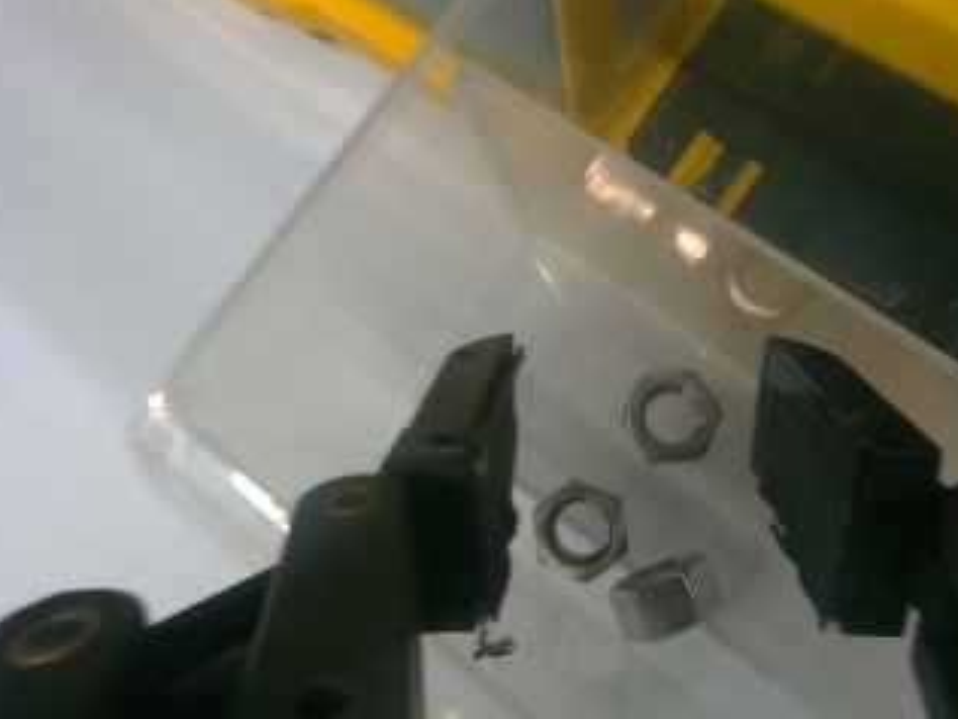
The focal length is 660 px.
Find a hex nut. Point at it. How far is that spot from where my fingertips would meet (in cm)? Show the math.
Where the fingertips would meet: at (624, 392), depth ≈ 11.2 cm
Hex nut: at (665, 596), depth ≈ 13.6 cm
Forward = object depth - fingertip depth = 13.6 - 11.2 = 2.4 cm
Right of the fingertips ≈ 1.0 cm
Down from the fingertips ≈ 4.3 cm
Total distance = √(forward² + right² + down²) = √(2.4² + 1.0² + 4.3²) = 5.0 cm
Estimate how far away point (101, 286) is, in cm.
21.2
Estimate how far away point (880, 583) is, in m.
0.076
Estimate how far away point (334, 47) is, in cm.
22.6
